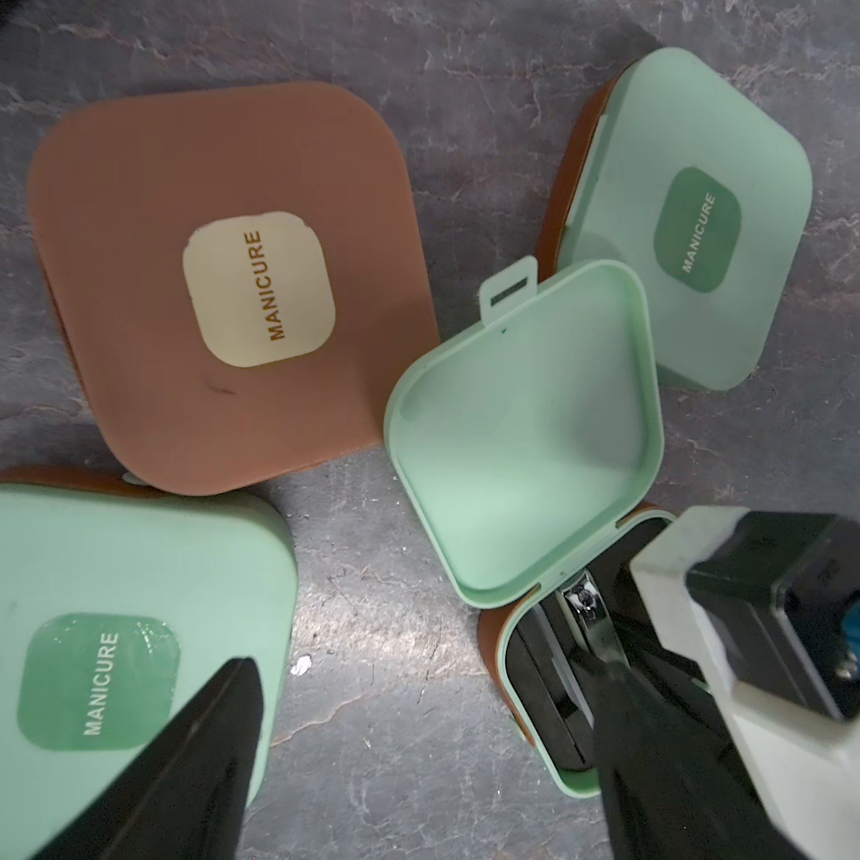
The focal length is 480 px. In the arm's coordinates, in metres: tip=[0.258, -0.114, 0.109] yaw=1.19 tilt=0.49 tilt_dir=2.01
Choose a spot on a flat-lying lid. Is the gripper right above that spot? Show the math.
Flat-lying lid: pixel (524, 416)
Where the gripper would land: (334, 526)
Gap right in the image ≈ 0.065 m
Gap up in the image ≈ 0.041 m
Image right, in the arm's axes = (cos(yaw), sin(yaw)) = (cos(1.19), sin(1.19)) = (0.372, 0.928)
Image up, in the arm's axes = (-sin(yaw), cos(yaw)) = (-0.928, 0.372)
Move = gap right × image right + gap up × image up = 0.065 × (0.372, 0.928) + 0.041 × (-0.928, 0.372) = (-0.014, 0.076) m
New position = tip + move = (0.258, -0.114) + (-0.014, 0.076) = (0.244, -0.038) m
Length of the move = √((-0.014)² + 0.076²) = 0.077 m
Lined up (within 0.02 m)? 0.077 ≥ 0.02, so no
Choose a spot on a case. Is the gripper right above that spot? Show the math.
Case: pixel (681, 192)
Where the gripper would land: (334, 526)
Gap right in the image ≈ 0.134 m
Gap up in the image ≈ 0.120 m
Image right, in the arm's axes = (cos(yaw), sin(yaw)) = (cos(1.19), sin(1.19)) = (0.372, 0.928)
Image up, in the arm's axes = (-sin(yaw), cos(yaw)) = (-0.928, 0.372)
Move = gap right × image right + gap up × image up = 0.134 × (0.372, 0.928) + 0.120 × (-0.928, 0.372) = (-0.062, 0.169) m
New position = tip + move = (0.258, -0.114) + (-0.062, 0.169) = (0.196, 0.055) m
Length of the move = √((-0.062)² + 0.169²) = 0.180 m
Lined up (within 0.02 m)? 0.180 ≥ 0.02, so no
